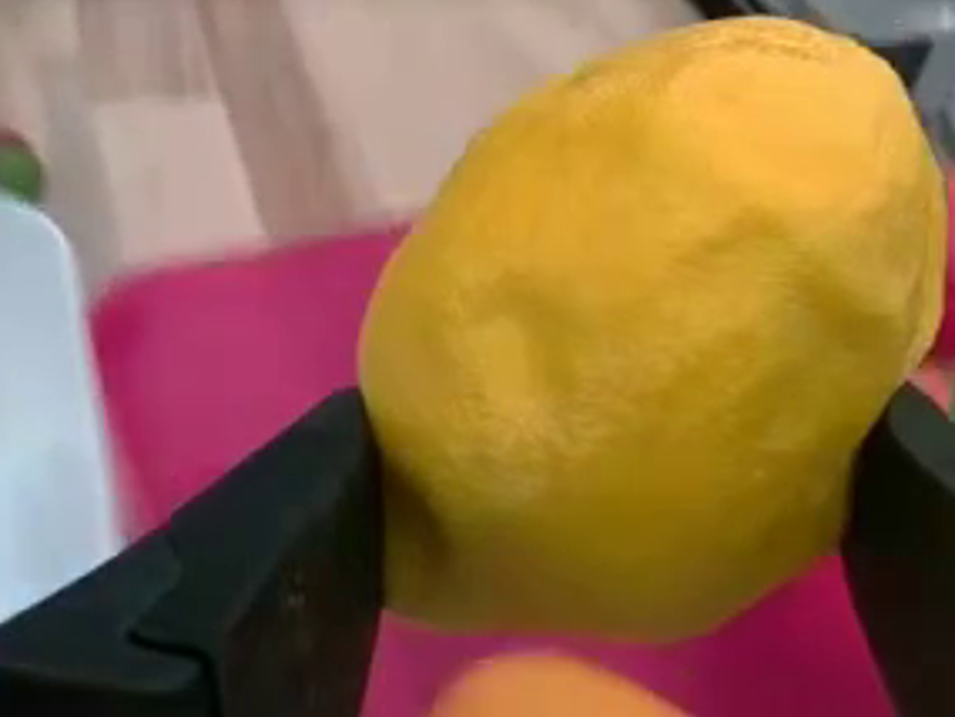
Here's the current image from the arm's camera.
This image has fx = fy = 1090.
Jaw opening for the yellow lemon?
Approx. 51 millimeters.

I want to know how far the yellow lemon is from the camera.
Approx. 86 millimeters.

